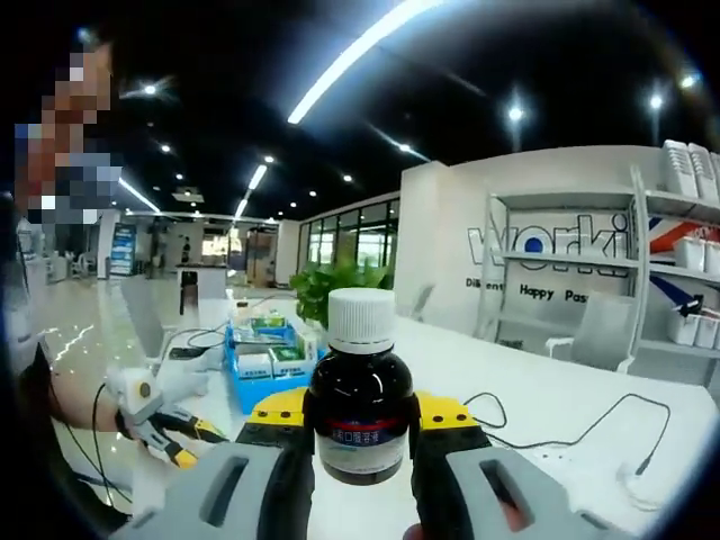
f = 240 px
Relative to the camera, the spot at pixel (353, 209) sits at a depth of 542.8 centimetres.
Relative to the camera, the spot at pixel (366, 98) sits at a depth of 216.1 centimetres.
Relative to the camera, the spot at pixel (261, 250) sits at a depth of 607.5 centimetres.
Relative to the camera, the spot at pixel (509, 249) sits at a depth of 228.2 centimetres.
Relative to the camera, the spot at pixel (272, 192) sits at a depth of 528.2 centimetres.
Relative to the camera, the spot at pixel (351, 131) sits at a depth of 285.4 centimetres.
